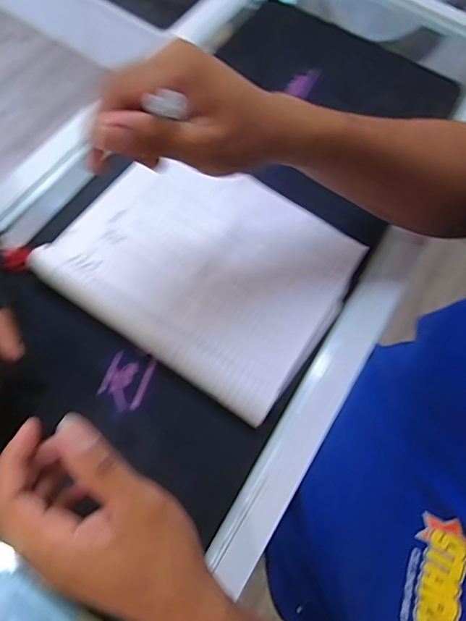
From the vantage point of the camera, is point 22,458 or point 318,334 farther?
point 318,334

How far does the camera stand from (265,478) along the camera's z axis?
1.226ft

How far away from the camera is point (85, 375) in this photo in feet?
1.294

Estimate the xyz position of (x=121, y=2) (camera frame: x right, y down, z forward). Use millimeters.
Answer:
(-394, -1091, 1599)

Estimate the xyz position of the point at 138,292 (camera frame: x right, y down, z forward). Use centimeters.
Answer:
(-8.6, -1.6, 41.2)

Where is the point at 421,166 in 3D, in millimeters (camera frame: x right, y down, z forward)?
(148, -112, 353)

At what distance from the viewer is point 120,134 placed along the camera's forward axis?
0.249 metres

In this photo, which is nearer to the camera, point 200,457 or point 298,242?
point 200,457

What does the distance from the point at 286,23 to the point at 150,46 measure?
4.306 ft

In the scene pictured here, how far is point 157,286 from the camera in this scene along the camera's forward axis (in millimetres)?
419

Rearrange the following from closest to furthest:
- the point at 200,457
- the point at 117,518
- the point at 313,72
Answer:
the point at 117,518
the point at 200,457
the point at 313,72

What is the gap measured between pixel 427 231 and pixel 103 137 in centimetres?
31.1

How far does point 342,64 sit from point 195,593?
1.914ft

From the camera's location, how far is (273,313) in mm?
420

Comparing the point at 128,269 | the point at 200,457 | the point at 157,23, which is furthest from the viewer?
the point at 157,23

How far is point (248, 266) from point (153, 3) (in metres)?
1.547

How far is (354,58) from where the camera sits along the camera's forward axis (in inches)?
22.29

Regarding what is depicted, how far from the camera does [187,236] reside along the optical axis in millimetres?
446

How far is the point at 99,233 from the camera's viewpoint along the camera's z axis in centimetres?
43.4

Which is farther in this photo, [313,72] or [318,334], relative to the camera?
[313,72]

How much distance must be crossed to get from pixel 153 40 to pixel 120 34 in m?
0.146

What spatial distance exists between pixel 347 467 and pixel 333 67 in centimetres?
48.4

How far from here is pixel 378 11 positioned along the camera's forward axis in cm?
65.9
